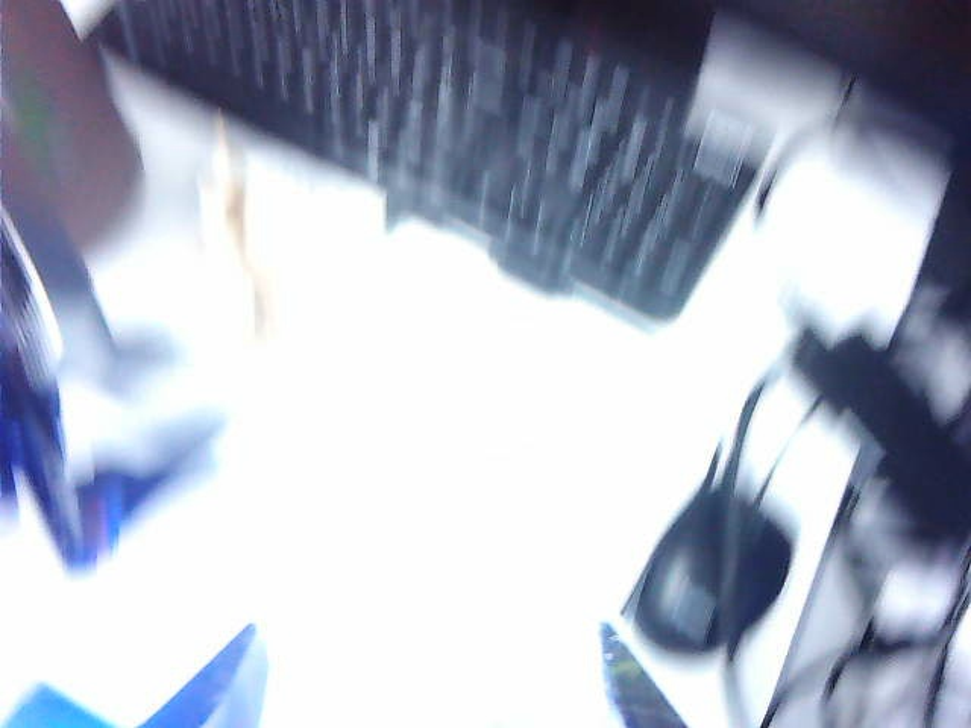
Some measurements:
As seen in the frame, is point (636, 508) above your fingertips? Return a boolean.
true

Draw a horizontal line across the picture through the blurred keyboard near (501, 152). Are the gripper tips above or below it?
below

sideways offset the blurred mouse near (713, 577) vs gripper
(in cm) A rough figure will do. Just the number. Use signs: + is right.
+11

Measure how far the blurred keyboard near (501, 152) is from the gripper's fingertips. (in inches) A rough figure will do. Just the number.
14

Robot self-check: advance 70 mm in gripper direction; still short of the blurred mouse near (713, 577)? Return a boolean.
true

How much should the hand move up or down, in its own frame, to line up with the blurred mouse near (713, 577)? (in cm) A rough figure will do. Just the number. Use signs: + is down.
+18

